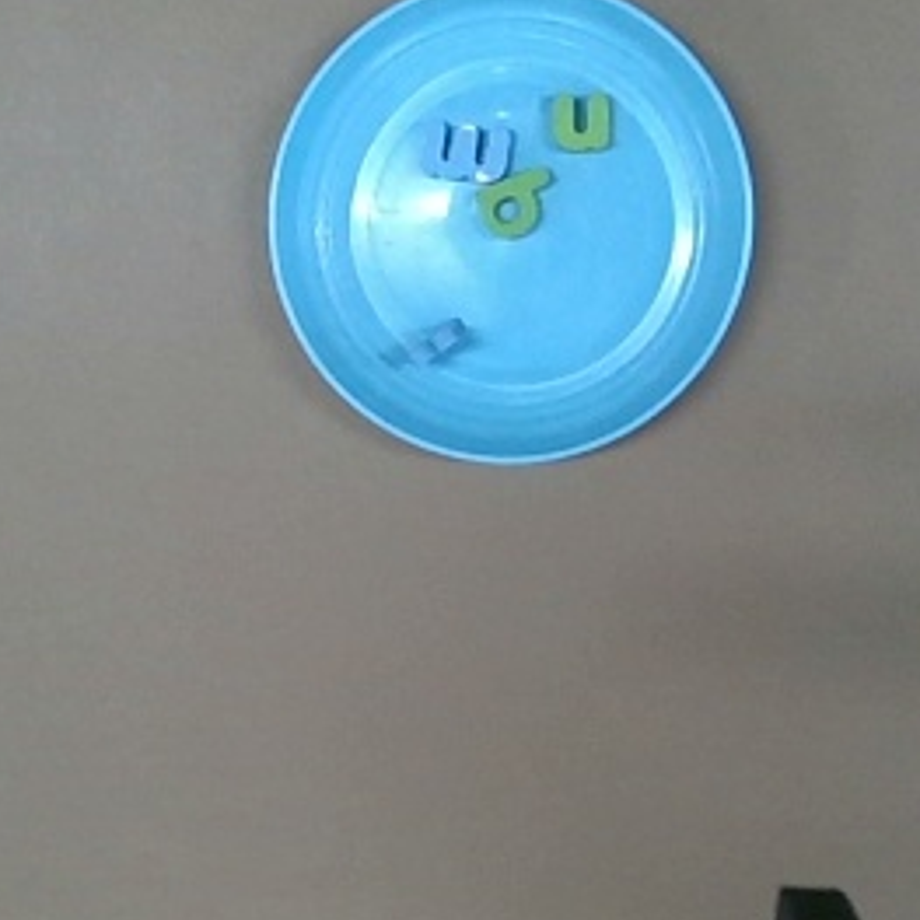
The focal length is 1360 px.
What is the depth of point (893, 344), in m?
0.576
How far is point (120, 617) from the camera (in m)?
0.618
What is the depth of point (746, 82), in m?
0.566
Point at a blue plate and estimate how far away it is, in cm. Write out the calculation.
Position in the image: (512, 173)
Edges: (271, 220), (750, 220)
Size in pixels = 750 − 271 = 479 px
Real size ≈ 19.8 cm
Distance from the camera = focal length × real size ÷ size in pixels = 1360 × 19.8 ÷ 479 = 56.2 cm
